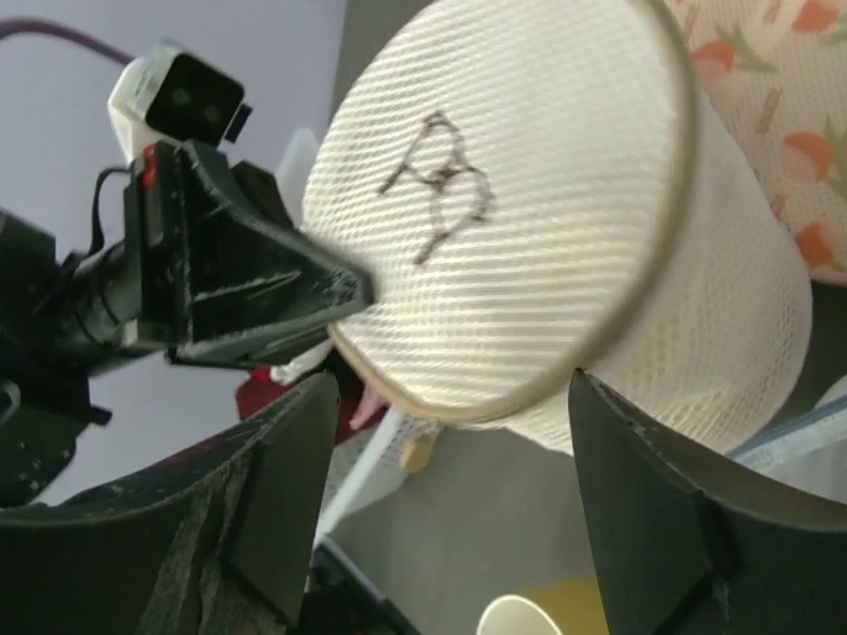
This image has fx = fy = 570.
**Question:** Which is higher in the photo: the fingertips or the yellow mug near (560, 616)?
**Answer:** In the photo, the fingertips appear higher than the yellow mug near (560, 616).

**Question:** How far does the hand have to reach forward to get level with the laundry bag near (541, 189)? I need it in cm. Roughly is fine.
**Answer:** Around 6 centimeters to go.

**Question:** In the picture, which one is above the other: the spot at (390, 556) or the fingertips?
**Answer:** The fingertips appear above the spot at (390, 556) in the picture.

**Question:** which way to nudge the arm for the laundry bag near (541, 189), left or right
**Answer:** The laundry bag near (541, 189)? right.

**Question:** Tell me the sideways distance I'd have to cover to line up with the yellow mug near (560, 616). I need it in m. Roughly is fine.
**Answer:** 0.05 meters to the right, more or less.

